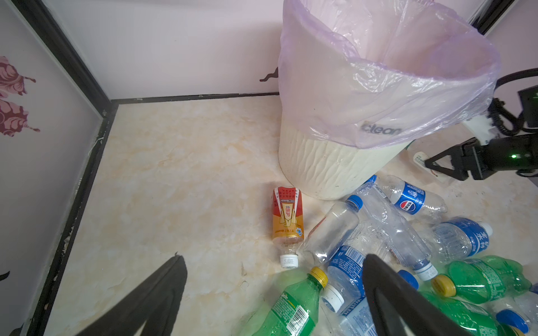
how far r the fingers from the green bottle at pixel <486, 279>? ~442 millimetres
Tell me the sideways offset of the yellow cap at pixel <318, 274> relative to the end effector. Right 77 millimetres
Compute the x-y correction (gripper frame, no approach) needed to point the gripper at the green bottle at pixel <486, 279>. Right 360 millimetres; down 220 millimetres
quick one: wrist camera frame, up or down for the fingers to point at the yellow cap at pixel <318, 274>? Down
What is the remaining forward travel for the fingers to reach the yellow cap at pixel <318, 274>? ~132 millimetres
